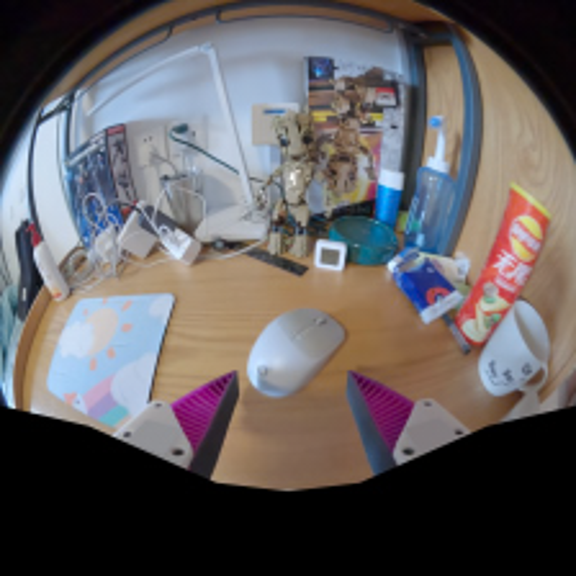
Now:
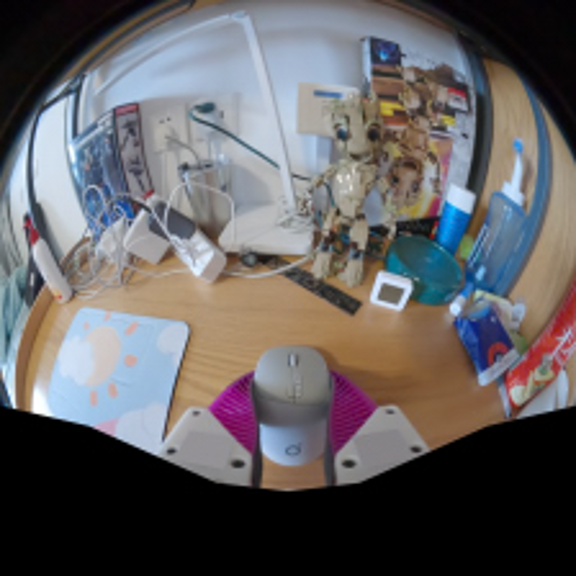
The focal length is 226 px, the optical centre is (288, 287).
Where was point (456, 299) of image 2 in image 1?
[393, 259]
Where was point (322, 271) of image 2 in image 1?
[276, 248]
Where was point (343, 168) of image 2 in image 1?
[286, 168]
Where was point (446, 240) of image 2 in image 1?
[384, 216]
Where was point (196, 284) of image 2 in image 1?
[178, 267]
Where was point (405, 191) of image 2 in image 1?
[343, 181]
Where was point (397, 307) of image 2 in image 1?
[337, 267]
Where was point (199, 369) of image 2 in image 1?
[183, 323]
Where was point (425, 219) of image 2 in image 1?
[365, 202]
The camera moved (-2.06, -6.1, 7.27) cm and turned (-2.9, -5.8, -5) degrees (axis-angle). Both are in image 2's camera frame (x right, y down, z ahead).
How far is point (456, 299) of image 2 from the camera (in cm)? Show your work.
Match in image 1: (393, 259)
Lens distortion: too large to triangulate
Estimated depth ≈ 23.6 cm
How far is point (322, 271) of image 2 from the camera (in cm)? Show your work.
Match in image 1: (276, 248)
Lens distortion: small
Corrected for the turn = (276, 248) rotated by (2.9, 5.8, 5) degrees = (303, 236)
Shift in y = 236 − 271 = -35 px
Pixels from centre = 236 − 287 = -51 px
Depth = (focal length × move down − pixels from centre × move ahead) ÷ shift = (226 × (-6.1) − (-51) × 7.27) ÷ (-35) = (-1378.6 − (-370.77)) ÷ (-35) = -1007.83 ÷ (-35) = 28.8 cm
